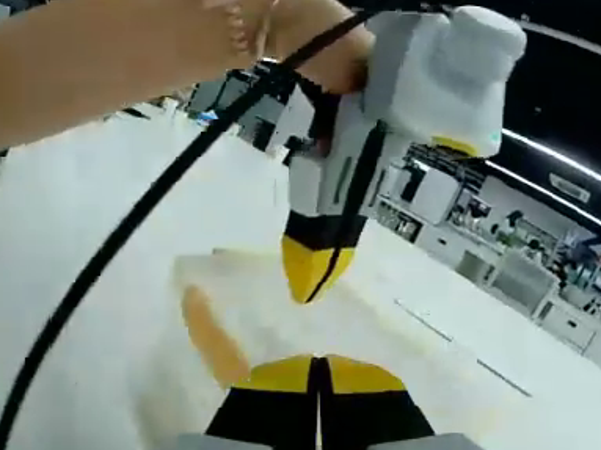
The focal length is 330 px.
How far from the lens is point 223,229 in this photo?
0.503 m

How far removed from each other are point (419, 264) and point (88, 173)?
0.956 m

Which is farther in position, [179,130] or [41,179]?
[179,130]

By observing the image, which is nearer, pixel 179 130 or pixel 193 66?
pixel 193 66

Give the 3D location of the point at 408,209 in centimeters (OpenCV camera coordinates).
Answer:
(97.7, -13.8, 288.0)

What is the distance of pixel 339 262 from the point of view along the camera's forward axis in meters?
0.219

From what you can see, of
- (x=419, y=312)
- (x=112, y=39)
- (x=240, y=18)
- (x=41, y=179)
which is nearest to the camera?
(x=112, y=39)

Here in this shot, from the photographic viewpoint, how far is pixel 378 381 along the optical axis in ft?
0.295

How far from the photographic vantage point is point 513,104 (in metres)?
3.261

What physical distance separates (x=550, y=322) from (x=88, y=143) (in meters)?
2.540

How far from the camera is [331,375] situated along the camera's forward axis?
95 millimetres

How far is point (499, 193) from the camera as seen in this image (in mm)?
4154

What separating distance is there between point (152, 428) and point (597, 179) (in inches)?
198.04

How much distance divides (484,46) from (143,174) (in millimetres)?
557

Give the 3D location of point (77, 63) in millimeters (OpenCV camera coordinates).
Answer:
(-117, -82, 127)

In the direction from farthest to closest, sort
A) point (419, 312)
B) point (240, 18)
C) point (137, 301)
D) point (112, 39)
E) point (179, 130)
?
point (179, 130) → point (419, 312) → point (137, 301) → point (240, 18) → point (112, 39)

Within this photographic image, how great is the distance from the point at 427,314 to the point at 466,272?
2.067 metres

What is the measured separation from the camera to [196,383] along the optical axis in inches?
8.13

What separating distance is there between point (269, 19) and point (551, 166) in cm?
494.9

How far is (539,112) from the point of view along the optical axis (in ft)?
9.880

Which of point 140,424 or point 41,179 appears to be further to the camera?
point 41,179

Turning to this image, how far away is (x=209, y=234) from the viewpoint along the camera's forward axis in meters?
0.462

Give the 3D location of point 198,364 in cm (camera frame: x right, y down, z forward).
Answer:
(-7.7, 10.5, 22.5)
